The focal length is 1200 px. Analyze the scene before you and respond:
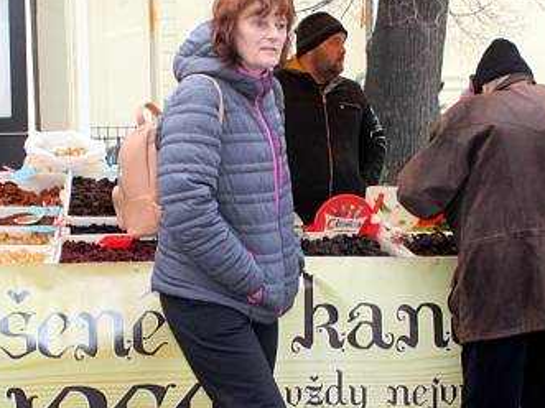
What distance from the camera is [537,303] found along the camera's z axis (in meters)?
4.01

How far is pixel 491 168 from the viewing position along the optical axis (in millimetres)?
4025

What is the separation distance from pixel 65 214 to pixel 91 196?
0.21 meters

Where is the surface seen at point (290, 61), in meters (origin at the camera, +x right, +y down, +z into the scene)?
(0.09, -0.72, 6.18)

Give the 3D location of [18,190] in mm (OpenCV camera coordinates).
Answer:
(-1203, -67, 5671)

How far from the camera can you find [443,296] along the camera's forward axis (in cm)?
452

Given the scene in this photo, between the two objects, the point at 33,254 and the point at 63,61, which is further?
the point at 63,61

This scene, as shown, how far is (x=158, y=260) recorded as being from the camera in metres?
3.54

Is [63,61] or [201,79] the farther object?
[63,61]

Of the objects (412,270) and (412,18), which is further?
(412,18)

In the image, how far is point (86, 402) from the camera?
4.31 metres

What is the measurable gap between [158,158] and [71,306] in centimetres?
113

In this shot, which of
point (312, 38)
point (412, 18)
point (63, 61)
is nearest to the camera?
point (312, 38)

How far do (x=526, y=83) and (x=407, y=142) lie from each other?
4.39 m

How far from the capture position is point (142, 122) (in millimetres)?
4768

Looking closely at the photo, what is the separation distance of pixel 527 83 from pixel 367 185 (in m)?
2.22

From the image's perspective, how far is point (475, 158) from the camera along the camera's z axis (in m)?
4.07

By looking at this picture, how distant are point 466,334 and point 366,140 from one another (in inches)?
88.4

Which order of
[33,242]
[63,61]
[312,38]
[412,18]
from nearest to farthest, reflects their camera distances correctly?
1. [33,242]
2. [312,38]
3. [412,18]
4. [63,61]

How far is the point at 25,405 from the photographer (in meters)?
4.28

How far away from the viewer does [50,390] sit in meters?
4.29

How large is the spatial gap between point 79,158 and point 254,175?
2.55 metres

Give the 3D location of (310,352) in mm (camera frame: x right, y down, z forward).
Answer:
(141, 554, 4445)
